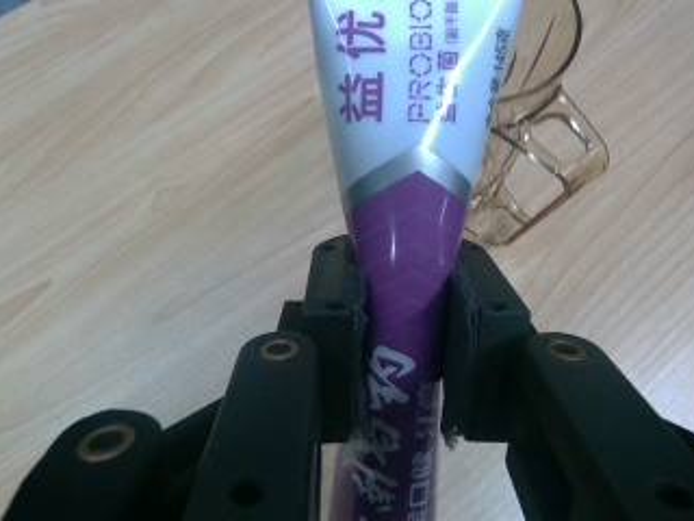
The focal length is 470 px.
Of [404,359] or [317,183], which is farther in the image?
[317,183]

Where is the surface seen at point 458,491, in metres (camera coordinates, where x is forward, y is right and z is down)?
(0.202, 0.048, 0.100)

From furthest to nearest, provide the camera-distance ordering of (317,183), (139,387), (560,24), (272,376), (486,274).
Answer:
(317,183) > (139,387) > (560,24) > (486,274) > (272,376)

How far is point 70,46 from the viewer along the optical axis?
0.991 feet

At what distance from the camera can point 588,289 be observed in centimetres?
23.1

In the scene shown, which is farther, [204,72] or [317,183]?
[204,72]

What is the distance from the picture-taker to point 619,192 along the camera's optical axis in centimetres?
24.9

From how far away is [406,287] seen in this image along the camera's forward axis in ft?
0.27

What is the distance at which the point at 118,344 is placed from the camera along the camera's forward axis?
23.3cm

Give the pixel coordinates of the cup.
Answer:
(530,153)

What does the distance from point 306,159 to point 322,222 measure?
0.132 feet

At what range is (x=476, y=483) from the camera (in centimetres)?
20.2

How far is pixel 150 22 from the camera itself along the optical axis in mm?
306

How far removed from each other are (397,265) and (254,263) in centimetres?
17.3

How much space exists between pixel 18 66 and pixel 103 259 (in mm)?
155

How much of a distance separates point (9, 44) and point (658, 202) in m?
0.40

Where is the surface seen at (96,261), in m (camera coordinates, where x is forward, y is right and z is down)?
(0.249, -0.132, 0.001)

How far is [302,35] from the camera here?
0.30m
